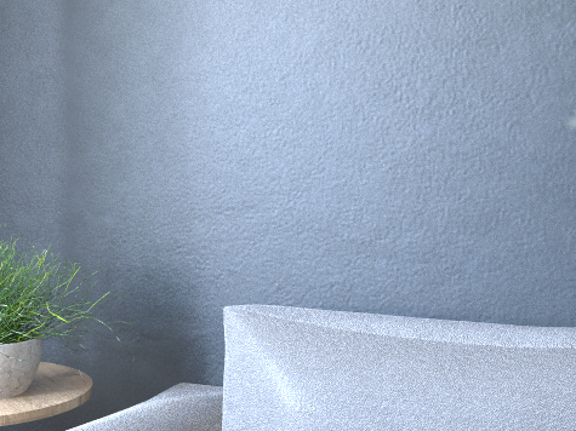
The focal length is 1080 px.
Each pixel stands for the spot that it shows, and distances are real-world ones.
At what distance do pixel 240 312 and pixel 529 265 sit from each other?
54 cm

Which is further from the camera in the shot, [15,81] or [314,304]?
[15,81]

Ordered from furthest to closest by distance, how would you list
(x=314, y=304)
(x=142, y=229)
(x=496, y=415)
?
(x=142, y=229)
(x=314, y=304)
(x=496, y=415)

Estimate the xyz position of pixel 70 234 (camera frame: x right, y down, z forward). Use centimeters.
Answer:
(-49, 4, 242)

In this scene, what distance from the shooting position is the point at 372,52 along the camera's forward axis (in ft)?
7.00

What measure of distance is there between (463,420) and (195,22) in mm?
1031

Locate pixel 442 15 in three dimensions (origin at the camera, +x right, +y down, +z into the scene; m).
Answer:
(0.29, -0.38, 2.08)

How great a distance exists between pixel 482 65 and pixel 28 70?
1038 mm

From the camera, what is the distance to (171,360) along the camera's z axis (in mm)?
2338

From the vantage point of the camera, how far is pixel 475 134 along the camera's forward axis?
2.07m

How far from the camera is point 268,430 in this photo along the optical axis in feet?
6.04

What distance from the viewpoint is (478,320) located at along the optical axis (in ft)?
6.84

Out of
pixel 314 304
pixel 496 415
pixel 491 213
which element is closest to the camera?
pixel 496 415

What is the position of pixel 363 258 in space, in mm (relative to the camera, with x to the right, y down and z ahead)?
(147, 85, 2163)

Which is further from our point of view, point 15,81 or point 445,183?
point 15,81

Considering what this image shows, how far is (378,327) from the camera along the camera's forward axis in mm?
1875

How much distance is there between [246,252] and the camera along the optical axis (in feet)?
7.41

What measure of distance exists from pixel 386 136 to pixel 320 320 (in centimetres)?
43

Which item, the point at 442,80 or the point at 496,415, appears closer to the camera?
the point at 496,415

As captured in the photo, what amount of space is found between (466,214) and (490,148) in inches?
5.2

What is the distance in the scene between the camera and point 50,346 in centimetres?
246

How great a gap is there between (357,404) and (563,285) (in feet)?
1.62

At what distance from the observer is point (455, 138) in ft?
6.83
